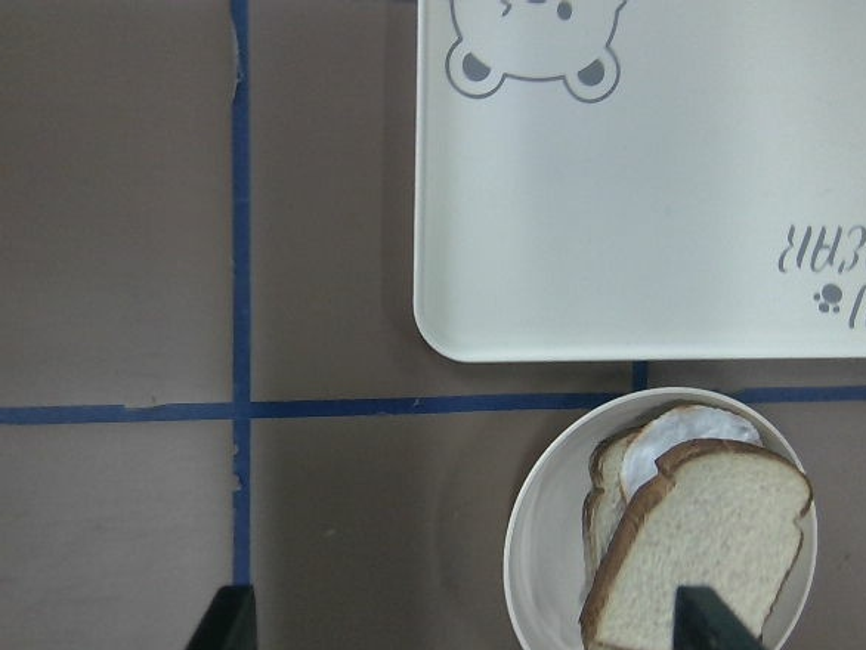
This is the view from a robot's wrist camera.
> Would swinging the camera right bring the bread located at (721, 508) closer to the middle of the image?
yes
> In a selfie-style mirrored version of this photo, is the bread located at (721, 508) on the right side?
no
